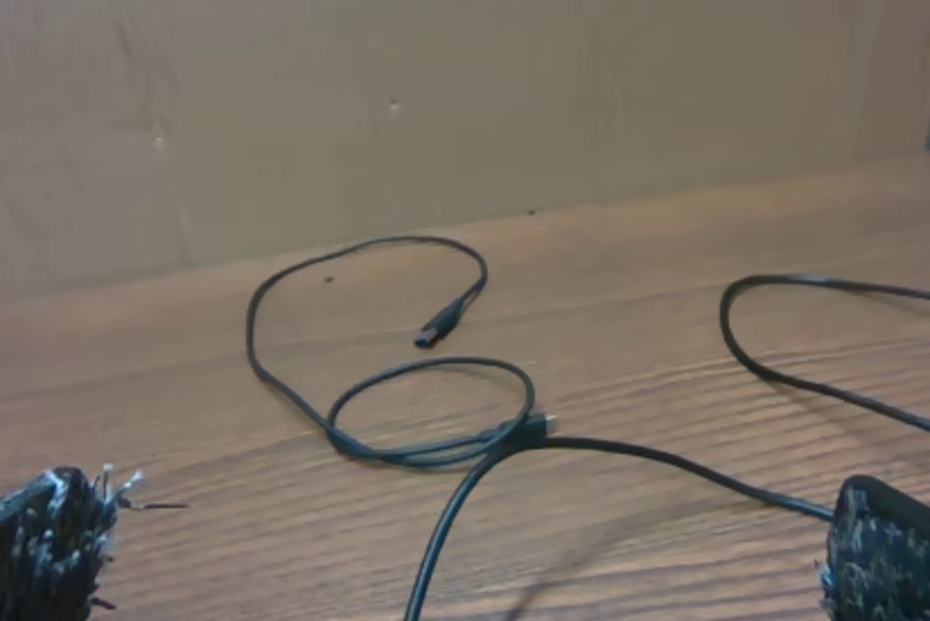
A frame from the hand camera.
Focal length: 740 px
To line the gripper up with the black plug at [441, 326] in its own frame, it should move 2.5 cm left and 17.8 cm down.
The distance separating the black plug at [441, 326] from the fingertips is 38.7 cm.
